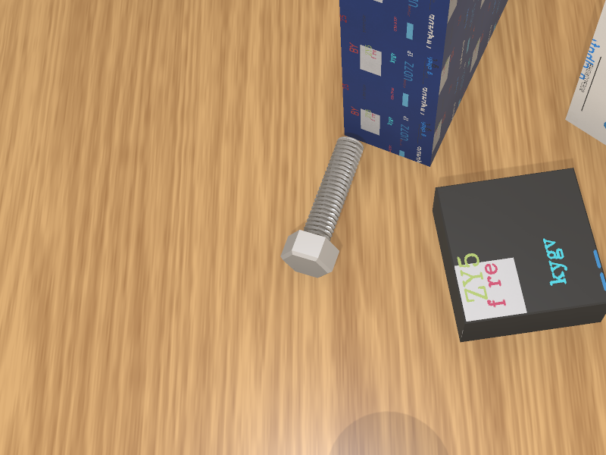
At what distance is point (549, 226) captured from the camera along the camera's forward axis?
1.661ft

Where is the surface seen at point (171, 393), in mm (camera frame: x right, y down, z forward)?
(-67, 85, 509)

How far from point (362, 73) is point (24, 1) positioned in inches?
9.69

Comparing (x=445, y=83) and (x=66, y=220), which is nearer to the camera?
(x=445, y=83)

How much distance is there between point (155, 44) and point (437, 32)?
0.218 metres

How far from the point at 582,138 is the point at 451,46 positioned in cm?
12.7

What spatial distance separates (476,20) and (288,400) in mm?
218

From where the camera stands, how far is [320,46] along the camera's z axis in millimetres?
598

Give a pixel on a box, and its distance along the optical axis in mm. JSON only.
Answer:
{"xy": [519, 255], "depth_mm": 500}

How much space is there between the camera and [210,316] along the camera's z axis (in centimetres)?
52.6

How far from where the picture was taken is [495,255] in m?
0.501

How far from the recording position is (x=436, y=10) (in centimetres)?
43.6

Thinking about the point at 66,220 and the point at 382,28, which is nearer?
the point at 382,28

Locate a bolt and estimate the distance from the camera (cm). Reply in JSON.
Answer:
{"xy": [324, 214], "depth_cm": 52.7}

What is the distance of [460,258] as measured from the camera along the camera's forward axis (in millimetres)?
501

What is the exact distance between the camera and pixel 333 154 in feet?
1.793

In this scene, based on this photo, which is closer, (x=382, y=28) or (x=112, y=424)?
(x=382, y=28)

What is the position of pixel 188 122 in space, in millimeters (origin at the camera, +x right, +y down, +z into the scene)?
(-67, -61, 580)

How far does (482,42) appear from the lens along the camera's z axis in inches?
22.43
